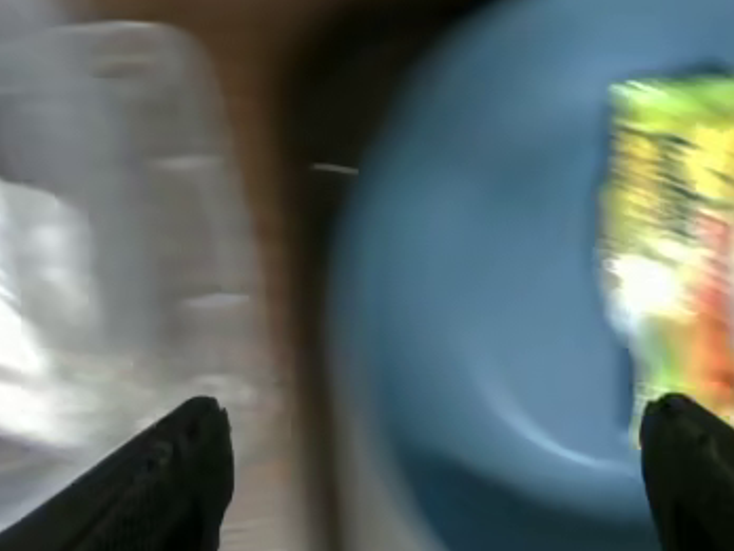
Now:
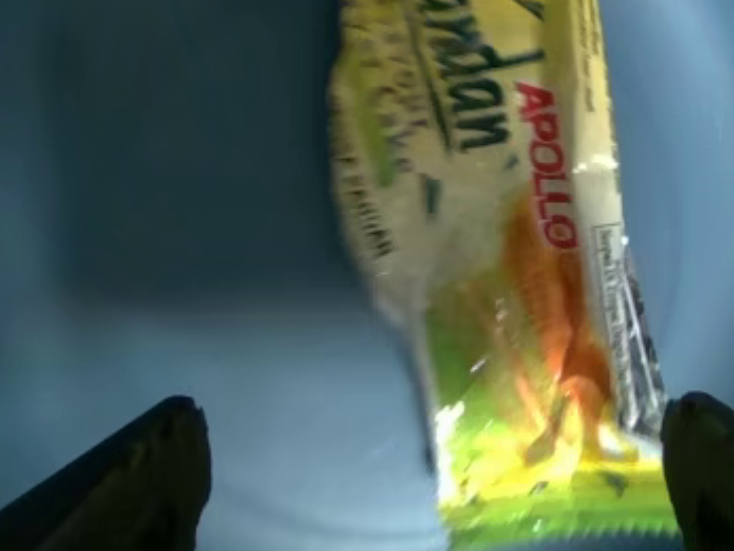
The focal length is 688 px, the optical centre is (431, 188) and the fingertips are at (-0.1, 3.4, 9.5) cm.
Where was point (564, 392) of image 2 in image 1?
[709, 388]
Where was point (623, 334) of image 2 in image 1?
out of view
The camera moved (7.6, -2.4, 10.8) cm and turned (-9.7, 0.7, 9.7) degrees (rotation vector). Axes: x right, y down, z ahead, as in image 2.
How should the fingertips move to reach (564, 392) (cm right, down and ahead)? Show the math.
Same point in image 1: (709, 388)
Lens distortion: small
Without the rotation = (709, 388) rotated by (9.7, -0.7, -9.7) degrees = (711, 220)
Shift in y = 220 − 392 = -172 px
Pixels from centre = 220 − 188 = 32 px
Depth = (focal length × move down − pixels from centre × move ahead) ÷ shift = (688 × (-2.4) − 32 × 10.8) ÷ (-172) = (-1651.2 − 345.6) ÷ (-172) = -1996.8 ÷ (-172) = 11.6 cm
Right of the camera = (x − centre x) × depth ÷ focal length = (564 − 431) × 11.6 ÷ 688 = 2.2 cm
Down from the camera = (y − centre y) × depth ÷ focal length = (392 − 188) × 11.6 ÷ 688 = 3.4 cm
From the fingertips = (right, down, depth) − fingertips = (2.2, 3.4, 11.6) − (-0.1, 3.4, 9.5) = (2.3, 0.0, 2.1) cm
Would closing now pinch that exact spot? no
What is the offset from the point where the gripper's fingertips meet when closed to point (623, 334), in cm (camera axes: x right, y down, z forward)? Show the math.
Same point in image 1: out of view, so can't triangulate
Depth ≈ 12.1 cm
Right of the camera = (x − centre x) × depth ÷ focal length = (623 − 431) × 12.1 ÷ 688 = 3.4 cm
Down from the camera = (y − centre y) × depth ÷ focal length = (334 − 188) × 12.1 ÷ 688 = 2.6 cm
From the fingertips = (right, down, depth) − fingertips = (3.4, 2.6, 12.1) − (-0.1, 3.4, 9.5) = (3.5, -0.8, 2.6) cm
Would closing now pinch that exact spot? no
